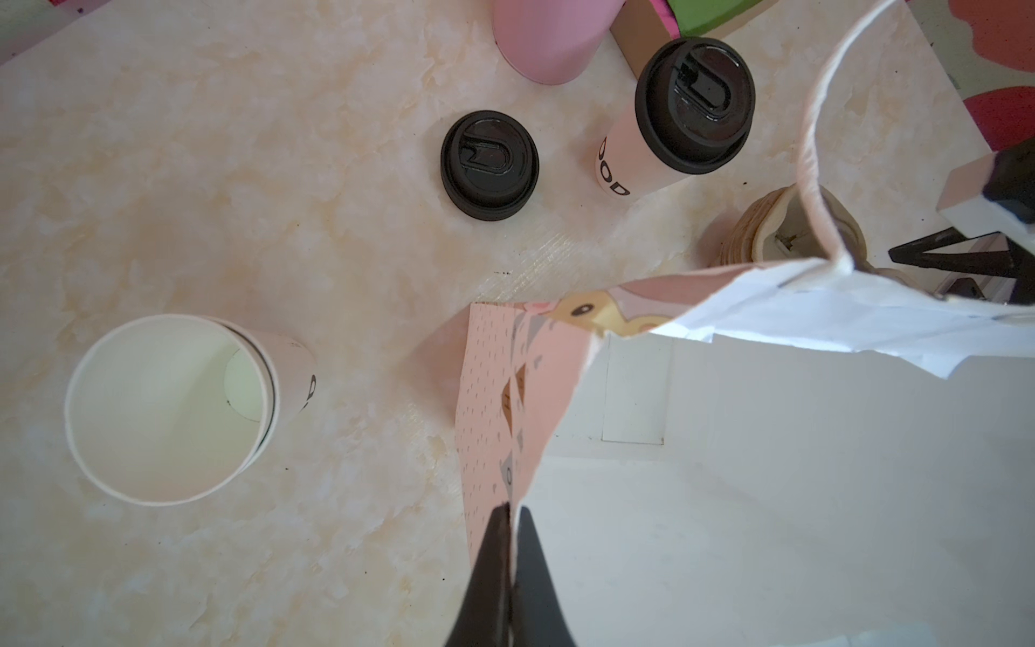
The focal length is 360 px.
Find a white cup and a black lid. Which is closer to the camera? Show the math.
White cup: pixel (185, 387), depth ≈ 23.9 cm
Black lid: pixel (490, 156), depth ≈ 31.5 cm
Compare the depths: 23.9 < 31.5
Answer: white cup
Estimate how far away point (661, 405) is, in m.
0.36
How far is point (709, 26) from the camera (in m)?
0.34
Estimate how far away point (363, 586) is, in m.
0.31
